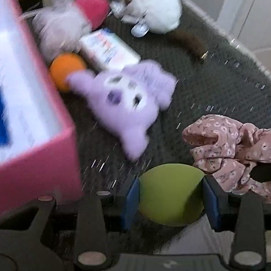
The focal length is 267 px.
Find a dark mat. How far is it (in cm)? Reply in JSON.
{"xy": [236, 85], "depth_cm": 35.4}
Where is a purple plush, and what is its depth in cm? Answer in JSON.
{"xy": [126, 99], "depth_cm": 25.6}
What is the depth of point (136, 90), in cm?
26.5
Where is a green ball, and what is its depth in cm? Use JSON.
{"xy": [170, 199], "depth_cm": 14.9}
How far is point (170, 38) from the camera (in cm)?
38.3
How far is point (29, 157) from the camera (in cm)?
12.4
